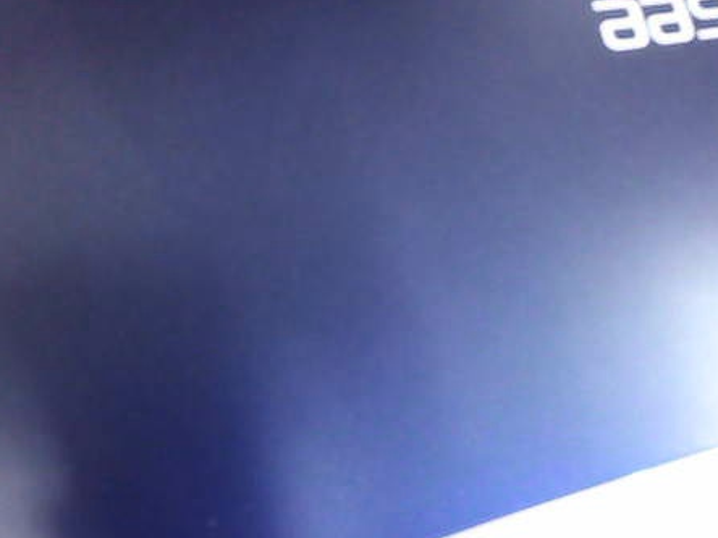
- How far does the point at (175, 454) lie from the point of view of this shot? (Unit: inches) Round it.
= 4
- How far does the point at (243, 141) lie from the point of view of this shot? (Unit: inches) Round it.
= 4
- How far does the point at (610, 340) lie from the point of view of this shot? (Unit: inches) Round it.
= 4
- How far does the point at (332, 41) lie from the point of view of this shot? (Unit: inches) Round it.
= 5
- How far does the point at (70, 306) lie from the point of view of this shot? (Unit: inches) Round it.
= 4
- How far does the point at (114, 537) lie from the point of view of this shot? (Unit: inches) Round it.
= 4
